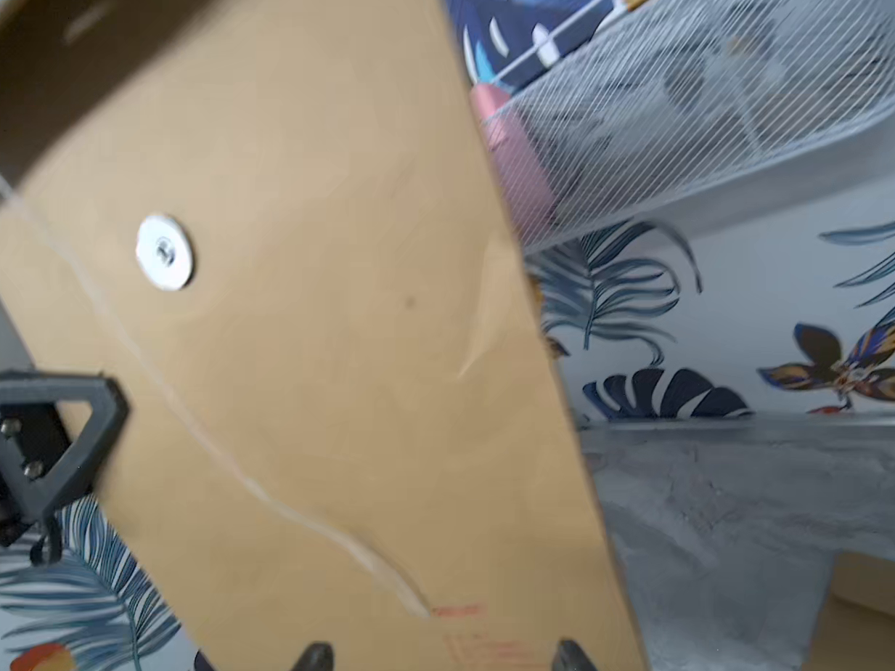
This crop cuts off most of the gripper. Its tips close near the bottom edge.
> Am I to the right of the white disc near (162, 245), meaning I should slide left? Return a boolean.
True
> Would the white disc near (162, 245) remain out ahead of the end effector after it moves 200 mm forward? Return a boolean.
False
